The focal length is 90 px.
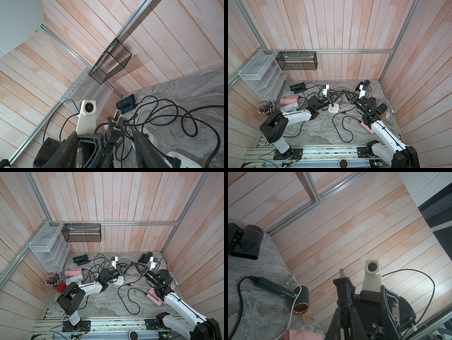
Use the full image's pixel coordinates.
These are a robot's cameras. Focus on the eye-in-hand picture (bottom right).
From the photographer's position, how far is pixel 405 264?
60.6 centimetres

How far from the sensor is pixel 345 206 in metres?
0.633

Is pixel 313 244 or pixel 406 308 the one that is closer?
pixel 406 308

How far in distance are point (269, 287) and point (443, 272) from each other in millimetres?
980

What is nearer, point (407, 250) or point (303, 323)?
point (303, 323)

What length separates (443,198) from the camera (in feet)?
4.845

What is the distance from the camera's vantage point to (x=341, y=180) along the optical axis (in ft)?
1.954

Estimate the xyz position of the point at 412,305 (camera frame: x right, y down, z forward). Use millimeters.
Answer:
(478, 303, 584)

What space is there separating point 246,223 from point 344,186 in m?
0.570

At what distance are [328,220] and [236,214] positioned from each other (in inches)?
16.67

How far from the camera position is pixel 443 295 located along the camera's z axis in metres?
0.575

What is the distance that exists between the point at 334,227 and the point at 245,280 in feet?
1.586

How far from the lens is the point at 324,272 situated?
63.1 centimetres

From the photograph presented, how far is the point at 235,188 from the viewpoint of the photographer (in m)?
0.362

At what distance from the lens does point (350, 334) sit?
7.7 centimetres

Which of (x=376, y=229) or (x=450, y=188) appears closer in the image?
(x=376, y=229)

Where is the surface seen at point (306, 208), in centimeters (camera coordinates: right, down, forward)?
(-20.4, -27.8, 61.2)

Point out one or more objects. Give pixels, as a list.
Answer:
- black plug (343,287)
